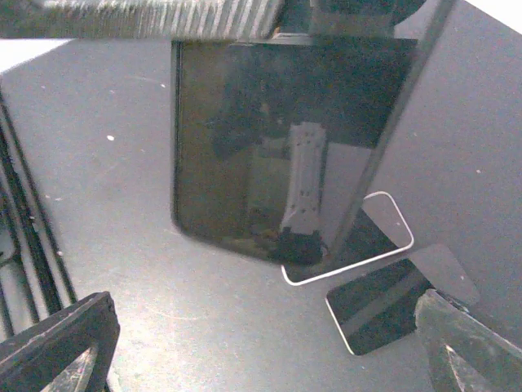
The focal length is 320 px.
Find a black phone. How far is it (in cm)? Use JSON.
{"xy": [372, 308], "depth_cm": 32.3}
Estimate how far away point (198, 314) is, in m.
0.342
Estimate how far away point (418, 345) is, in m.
0.310
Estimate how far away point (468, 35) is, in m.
0.473
